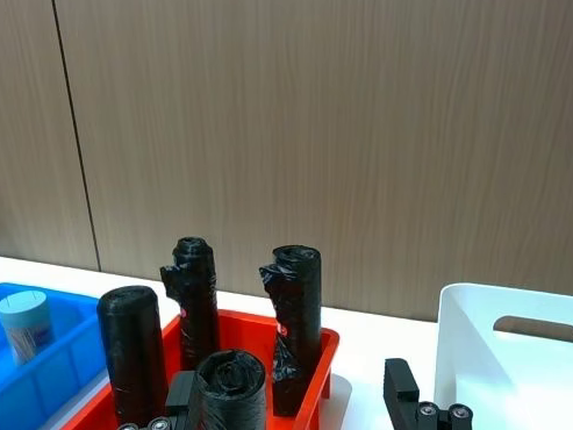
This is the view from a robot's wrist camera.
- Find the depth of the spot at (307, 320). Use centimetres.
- 41.5 cm
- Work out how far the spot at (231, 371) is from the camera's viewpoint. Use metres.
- 0.261 m
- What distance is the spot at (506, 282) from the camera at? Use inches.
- 22.1 in
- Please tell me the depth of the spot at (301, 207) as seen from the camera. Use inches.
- 24.1 in
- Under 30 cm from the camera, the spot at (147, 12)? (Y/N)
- N
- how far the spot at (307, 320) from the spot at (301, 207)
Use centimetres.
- 22.3 cm
